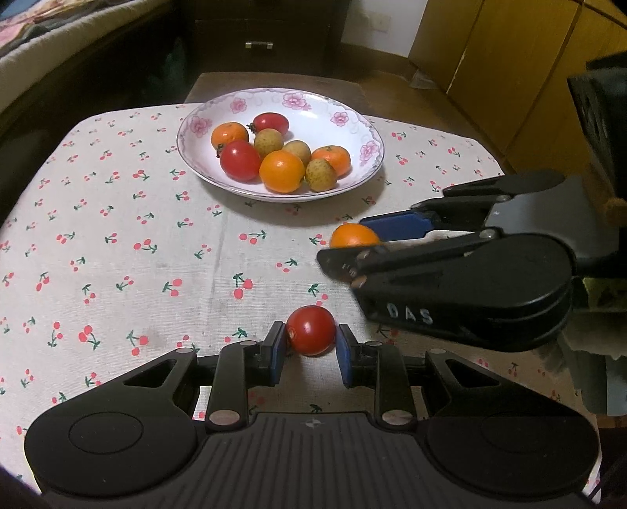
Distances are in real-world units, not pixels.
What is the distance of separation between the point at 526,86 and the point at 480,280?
89.8 cm

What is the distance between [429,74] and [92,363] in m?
1.418

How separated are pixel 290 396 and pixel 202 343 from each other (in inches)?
2.39

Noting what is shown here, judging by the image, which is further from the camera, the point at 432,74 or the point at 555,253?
the point at 432,74

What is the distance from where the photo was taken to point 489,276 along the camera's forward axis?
0.271ft

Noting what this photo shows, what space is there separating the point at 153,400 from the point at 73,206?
233 mm

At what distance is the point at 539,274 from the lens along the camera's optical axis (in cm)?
7.0

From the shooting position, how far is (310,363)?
0.166m

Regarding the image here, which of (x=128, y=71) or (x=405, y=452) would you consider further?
(x=128, y=71)

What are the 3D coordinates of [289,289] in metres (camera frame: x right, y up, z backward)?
(-0.015, -0.016, -0.191)

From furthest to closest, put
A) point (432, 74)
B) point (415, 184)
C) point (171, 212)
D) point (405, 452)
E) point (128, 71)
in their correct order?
1. point (432, 74)
2. point (128, 71)
3. point (415, 184)
4. point (171, 212)
5. point (405, 452)

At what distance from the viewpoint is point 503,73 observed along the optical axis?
2.054 feet

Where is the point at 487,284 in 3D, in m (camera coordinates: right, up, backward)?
(0.055, -0.006, -0.080)

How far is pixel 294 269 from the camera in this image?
0.658 feet

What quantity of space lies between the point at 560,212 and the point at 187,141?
0.262 m

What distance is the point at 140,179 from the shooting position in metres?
0.224

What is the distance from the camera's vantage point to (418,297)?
96 mm

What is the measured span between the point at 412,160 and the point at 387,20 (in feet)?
4.168

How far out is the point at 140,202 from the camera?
0.210 metres

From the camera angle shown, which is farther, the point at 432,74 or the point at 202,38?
the point at 432,74

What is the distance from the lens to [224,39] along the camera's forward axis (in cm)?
73.7

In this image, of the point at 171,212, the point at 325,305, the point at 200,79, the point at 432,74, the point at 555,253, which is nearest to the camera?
the point at 555,253

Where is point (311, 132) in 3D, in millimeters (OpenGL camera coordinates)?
(-1, 139, -288)
